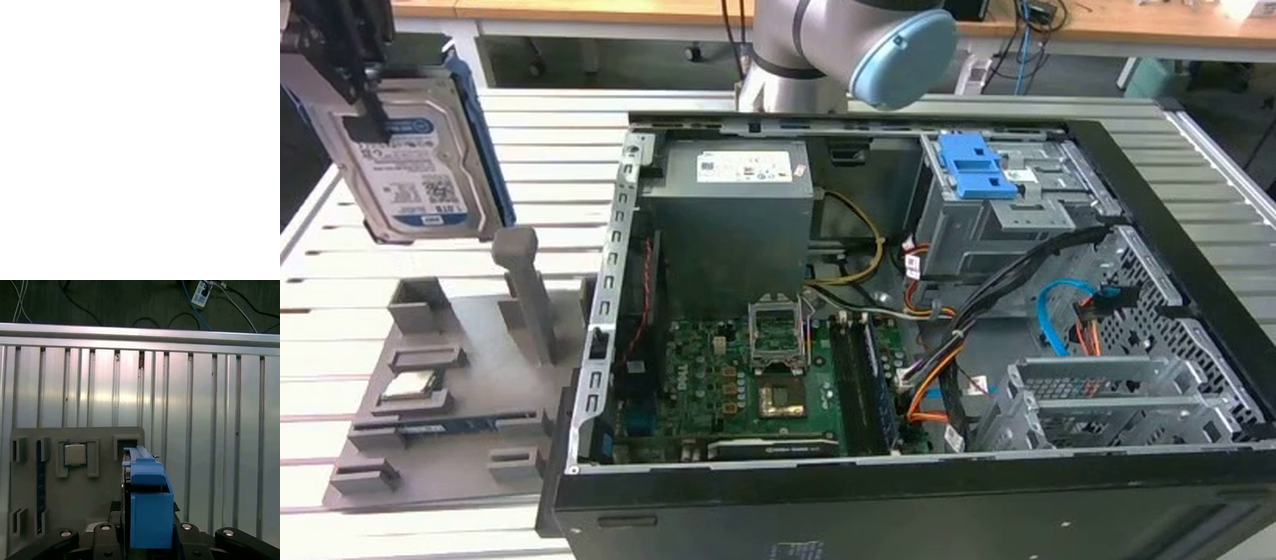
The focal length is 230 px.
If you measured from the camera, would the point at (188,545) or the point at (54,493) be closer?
The point at (188,545) is nearer the lens.
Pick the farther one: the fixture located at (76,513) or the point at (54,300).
Looks like the point at (54,300).
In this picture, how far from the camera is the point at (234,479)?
Roughly 38.6 cm.
